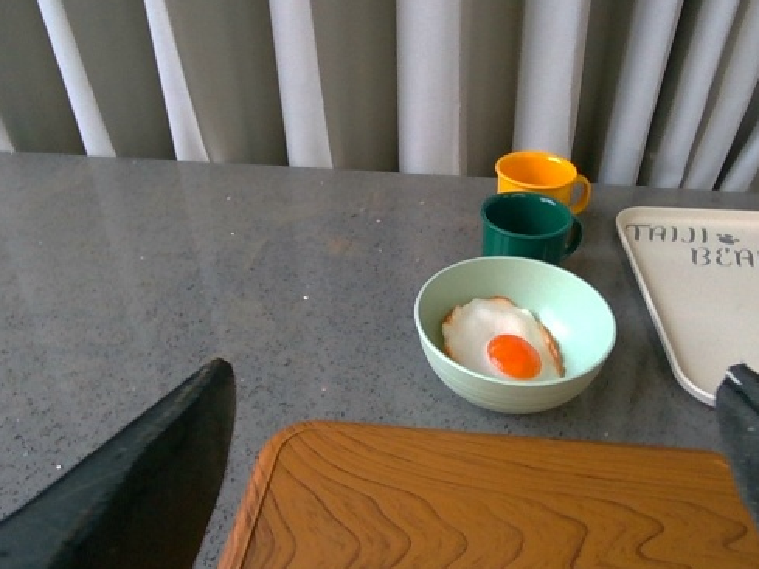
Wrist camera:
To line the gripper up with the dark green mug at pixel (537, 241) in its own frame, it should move 8 cm right and 16 cm down.
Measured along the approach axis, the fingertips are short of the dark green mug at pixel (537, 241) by 33 cm.
